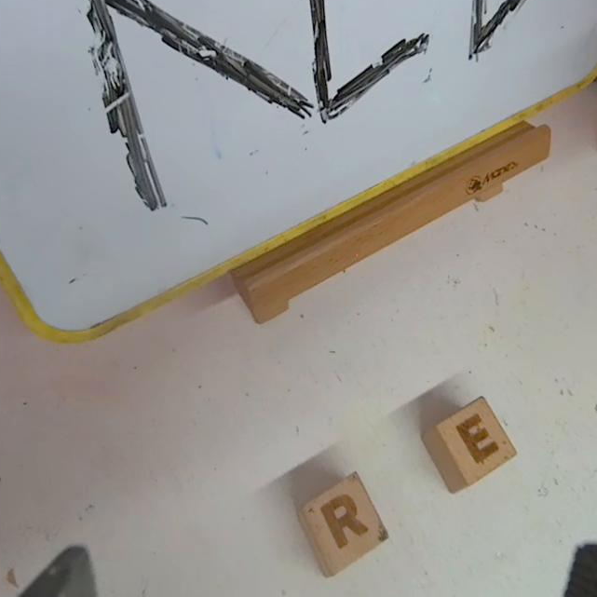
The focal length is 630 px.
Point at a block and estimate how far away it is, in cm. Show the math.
Position in the image: (344, 528)
Opposite edges: (310, 542), (374, 507)
Apparent span = sqrt((374 - 310)^2 + (542 - 507)^2) = 73 px
Physical span ≈ 3.2 cm
Distance from the camera = focal length * physical span / apparent span = 630 * 3.2 / 73 = 27.6 cm
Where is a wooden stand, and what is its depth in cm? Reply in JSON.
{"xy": [301, 264], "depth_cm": 30.3}
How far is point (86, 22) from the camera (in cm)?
21.9
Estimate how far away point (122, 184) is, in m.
0.26
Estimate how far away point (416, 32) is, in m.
0.30
